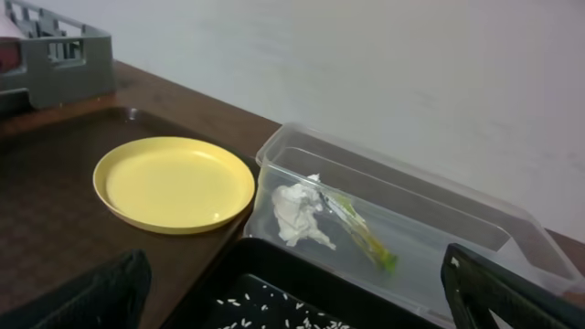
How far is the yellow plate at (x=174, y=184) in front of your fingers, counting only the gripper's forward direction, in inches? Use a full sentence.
The remaining forward travel before the fingers are even with the yellow plate at (x=174, y=184) is 10.0 in.
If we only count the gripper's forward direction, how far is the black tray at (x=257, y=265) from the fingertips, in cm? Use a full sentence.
The approach-axis offset between the TCP and the black tray at (x=257, y=265) is 14.9 cm.
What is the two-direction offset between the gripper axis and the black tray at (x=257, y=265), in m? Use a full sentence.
The in-plane displacement from the gripper axis to the black tray at (x=257, y=265) amounts to 0.033 m left and 0.139 m down.
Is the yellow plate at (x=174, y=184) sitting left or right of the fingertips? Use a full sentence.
With the gripper as reference, the yellow plate at (x=174, y=184) sits to the left.
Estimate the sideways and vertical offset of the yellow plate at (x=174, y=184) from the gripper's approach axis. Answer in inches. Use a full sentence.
Aligning the claw with the yellow plate at (x=174, y=184) in gripper coordinates takes 5.8 in left and 4.2 in down.
